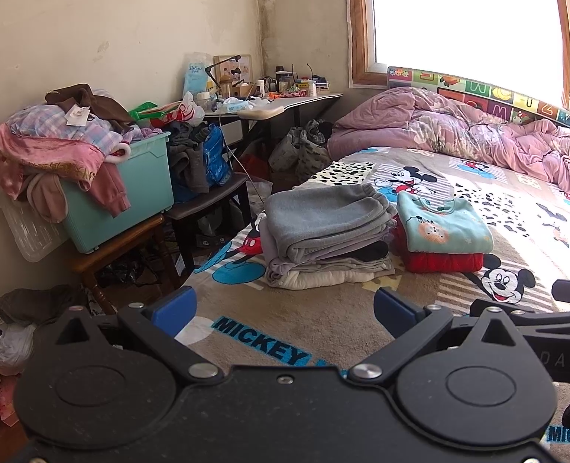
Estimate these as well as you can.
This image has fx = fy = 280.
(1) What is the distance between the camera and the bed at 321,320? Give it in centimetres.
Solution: About 44.5 centimetres.
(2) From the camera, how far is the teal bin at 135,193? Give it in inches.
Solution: About 34.4 inches.
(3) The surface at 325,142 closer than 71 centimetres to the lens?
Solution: No.
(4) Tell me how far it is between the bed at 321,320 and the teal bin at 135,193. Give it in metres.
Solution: About 0.781 metres.
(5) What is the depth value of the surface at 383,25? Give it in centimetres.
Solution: About 139.9 centimetres.
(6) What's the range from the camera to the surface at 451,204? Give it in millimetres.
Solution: About 586 millimetres.
